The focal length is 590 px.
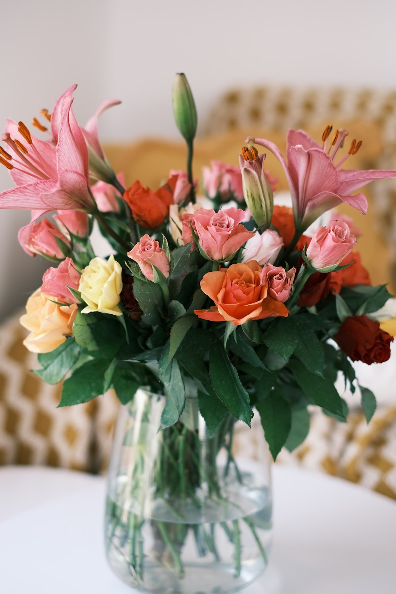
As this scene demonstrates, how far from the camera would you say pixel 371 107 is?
207cm

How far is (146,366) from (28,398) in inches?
31.2

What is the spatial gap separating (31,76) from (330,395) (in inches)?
53.6

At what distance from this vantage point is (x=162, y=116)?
7.84ft

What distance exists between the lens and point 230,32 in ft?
7.46

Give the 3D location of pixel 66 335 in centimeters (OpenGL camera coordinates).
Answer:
(-13, -4, -59)

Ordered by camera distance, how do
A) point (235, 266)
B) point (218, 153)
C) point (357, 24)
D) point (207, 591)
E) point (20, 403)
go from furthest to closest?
1. point (357, 24)
2. point (218, 153)
3. point (20, 403)
4. point (207, 591)
5. point (235, 266)

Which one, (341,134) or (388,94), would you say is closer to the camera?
(341,134)

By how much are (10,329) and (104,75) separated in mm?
1302

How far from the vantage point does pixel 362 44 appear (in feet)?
7.18

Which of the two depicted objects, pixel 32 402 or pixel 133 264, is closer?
pixel 133 264

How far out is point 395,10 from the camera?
2113 mm

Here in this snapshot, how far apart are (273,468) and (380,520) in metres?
0.22

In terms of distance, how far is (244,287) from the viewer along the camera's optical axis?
508 millimetres

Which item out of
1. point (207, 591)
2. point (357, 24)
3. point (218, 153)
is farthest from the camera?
point (357, 24)

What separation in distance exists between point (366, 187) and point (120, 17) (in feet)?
3.80

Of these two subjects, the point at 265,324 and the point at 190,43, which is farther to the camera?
the point at 190,43

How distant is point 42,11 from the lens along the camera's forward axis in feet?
5.44

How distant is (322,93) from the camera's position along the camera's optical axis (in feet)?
7.07

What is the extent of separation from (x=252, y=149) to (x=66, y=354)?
287 millimetres

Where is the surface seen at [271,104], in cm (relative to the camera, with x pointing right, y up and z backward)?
(27, 70, -218)

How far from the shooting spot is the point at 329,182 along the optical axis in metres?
0.55

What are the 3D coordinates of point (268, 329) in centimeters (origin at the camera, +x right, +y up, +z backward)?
(7, -3, -55)
